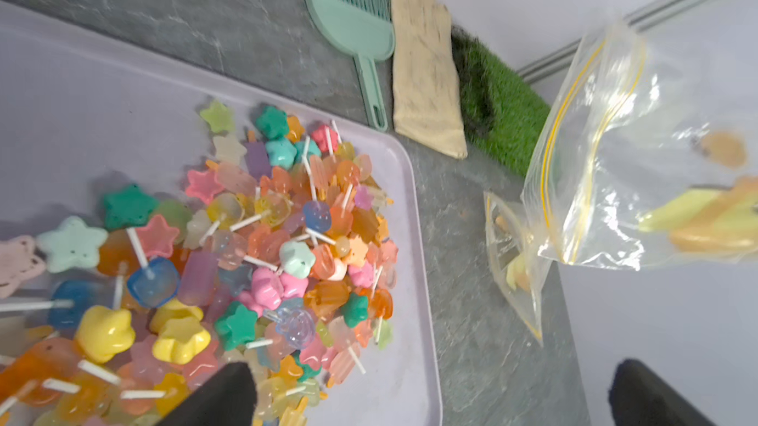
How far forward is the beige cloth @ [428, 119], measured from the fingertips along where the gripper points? 36.8 cm
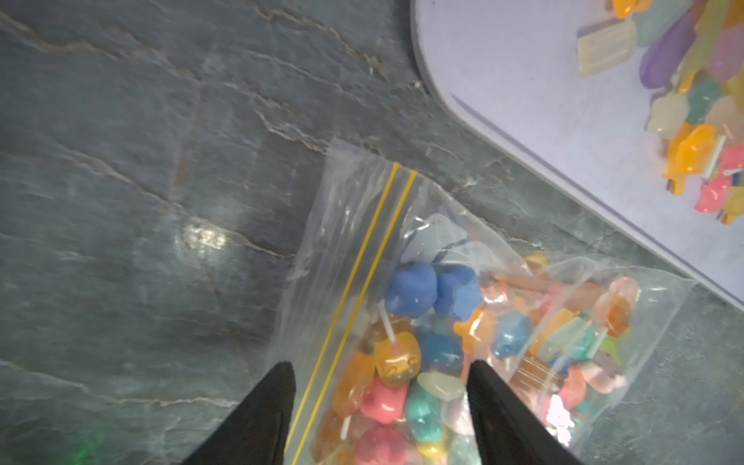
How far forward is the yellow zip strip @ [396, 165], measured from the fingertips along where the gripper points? 3.9 cm
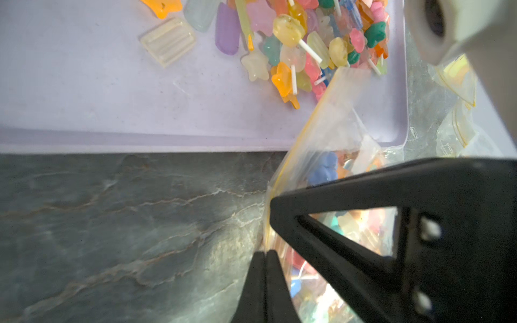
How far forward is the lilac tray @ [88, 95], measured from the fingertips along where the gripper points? 2.1 cm
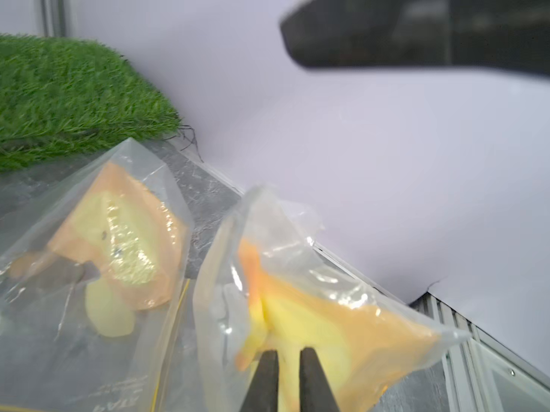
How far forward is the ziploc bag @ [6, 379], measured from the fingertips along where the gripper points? 2.8 cm
